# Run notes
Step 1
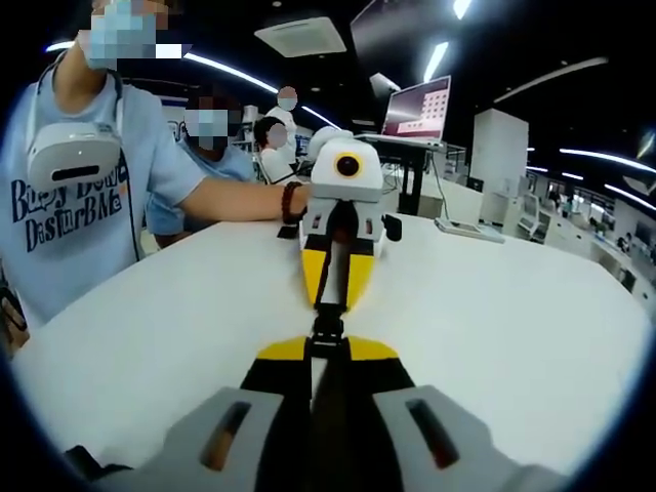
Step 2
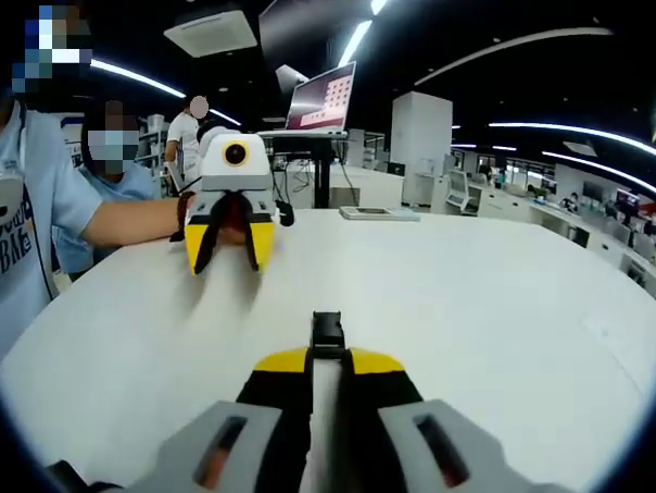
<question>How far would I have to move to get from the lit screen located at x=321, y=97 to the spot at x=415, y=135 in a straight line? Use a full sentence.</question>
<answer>Between the lit screen located at x=321, y=97 and the spot at x=415, y=135, the distance is 3894 mm.</answer>
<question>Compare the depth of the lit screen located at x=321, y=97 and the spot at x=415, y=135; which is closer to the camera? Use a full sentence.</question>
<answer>Out of the lit screen located at x=321, y=97 and the spot at x=415, y=135, closest to the camera is the lit screen located at x=321, y=97.</answer>
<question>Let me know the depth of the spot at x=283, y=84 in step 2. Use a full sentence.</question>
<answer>From where the picture was taken, the spot at x=283, y=84 in step 2 is about 1099 mm away.</answer>
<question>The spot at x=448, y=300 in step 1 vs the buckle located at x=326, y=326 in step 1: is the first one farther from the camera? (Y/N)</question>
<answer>Y</answer>
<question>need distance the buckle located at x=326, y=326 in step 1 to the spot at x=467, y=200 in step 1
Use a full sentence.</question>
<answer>The estimated distance from the spot at x=467, y=200 in step 1 to the buckle located at x=326, y=326 in step 1 is 1972 mm.</answer>
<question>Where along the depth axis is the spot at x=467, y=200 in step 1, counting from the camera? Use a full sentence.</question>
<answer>The photo places the spot at x=467, y=200 in step 1 at a depth of 1597 mm.</answer>
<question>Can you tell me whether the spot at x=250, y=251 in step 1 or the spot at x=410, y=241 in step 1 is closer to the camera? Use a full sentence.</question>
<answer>Between the spot at x=250, y=251 in step 1 and the spot at x=410, y=241 in step 1, the lens is nearest to the spot at x=250, y=251 in step 1.</answer>
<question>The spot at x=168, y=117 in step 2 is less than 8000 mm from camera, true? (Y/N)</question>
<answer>Y</answer>
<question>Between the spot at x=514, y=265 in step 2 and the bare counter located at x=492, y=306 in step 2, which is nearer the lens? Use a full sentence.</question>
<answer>Of the bare counter located at x=492, y=306 in step 2 and the spot at x=514, y=265 in step 2, the one in front from the camera's view is the bare counter located at x=492, y=306 in step 2.</answer>
